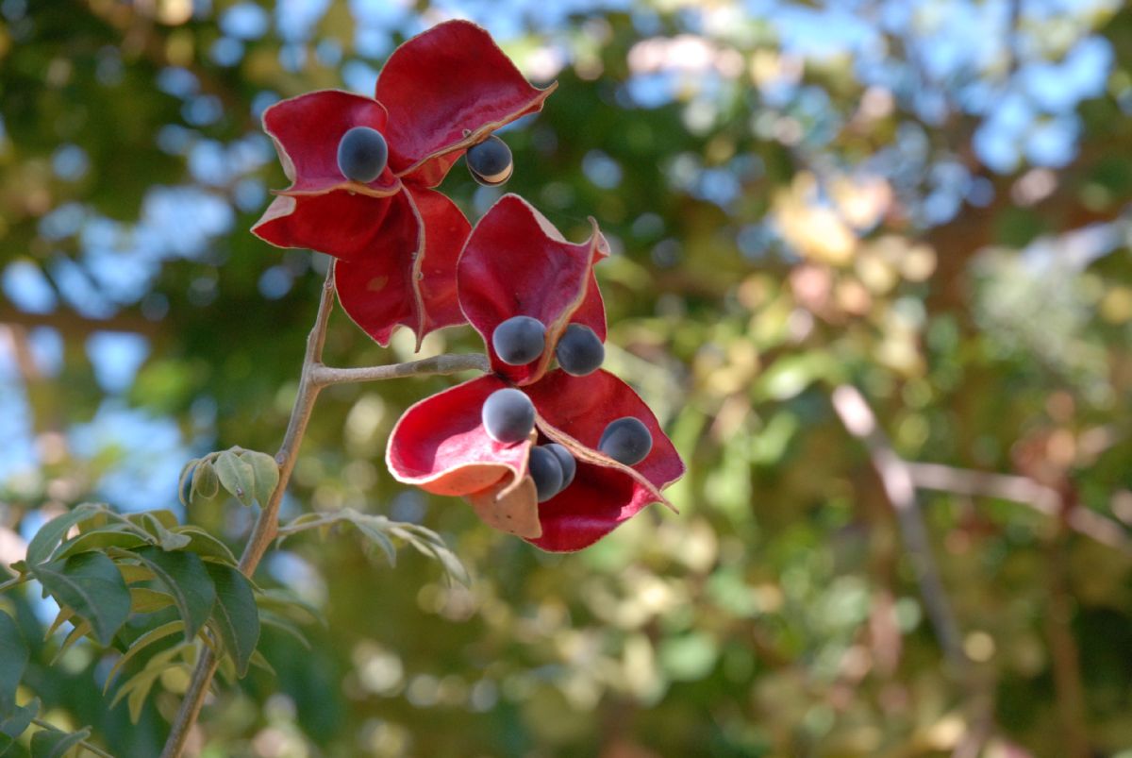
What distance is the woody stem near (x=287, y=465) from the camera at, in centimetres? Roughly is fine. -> 48 cm
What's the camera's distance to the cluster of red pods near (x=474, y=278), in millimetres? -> 475 mm
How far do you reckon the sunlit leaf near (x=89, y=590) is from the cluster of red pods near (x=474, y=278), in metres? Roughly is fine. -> 0.12 m
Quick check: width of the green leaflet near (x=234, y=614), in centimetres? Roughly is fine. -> 1 cm
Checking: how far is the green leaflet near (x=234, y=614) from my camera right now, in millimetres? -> 476 mm
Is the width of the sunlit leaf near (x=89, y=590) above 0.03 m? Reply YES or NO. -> NO
